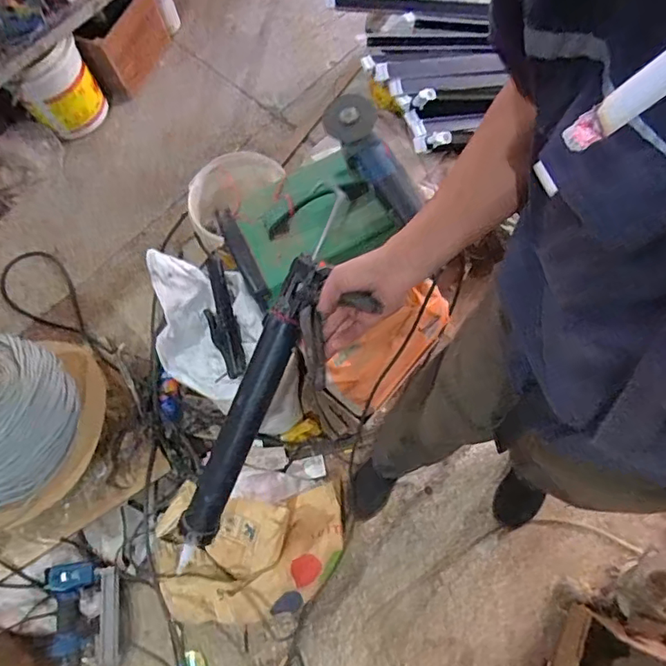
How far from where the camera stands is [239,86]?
1.891 meters

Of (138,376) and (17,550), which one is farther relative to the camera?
(138,376)

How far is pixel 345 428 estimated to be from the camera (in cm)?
138.1

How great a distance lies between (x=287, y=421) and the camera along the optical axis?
1345 mm

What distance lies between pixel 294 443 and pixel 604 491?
0.808 metres

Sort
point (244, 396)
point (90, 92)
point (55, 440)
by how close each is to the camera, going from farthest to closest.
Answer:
point (90, 92)
point (55, 440)
point (244, 396)

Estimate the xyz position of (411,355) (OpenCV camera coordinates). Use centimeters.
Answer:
(19.4, 5.6, 127.2)

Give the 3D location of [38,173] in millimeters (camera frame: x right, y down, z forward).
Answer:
(-1055, -570, 1836)

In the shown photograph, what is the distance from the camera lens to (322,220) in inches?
37.36

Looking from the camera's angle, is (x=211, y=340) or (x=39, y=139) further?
(x=39, y=139)

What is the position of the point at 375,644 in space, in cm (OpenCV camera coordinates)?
(10.2, 74.6, 122.6)

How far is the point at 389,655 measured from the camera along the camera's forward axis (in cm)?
121.6

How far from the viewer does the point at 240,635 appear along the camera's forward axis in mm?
1245

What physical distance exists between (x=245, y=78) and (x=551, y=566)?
1854mm

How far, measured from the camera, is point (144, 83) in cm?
201.2

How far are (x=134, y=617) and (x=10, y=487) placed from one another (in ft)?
1.431

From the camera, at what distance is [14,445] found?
3.695ft

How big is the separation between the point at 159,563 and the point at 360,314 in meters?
0.974

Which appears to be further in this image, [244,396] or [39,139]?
[39,139]

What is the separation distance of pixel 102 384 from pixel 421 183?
98.3 centimetres

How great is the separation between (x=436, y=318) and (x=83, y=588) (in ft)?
3.538

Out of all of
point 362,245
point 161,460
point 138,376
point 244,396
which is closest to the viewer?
point 244,396

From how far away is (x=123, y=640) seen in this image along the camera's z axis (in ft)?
4.048
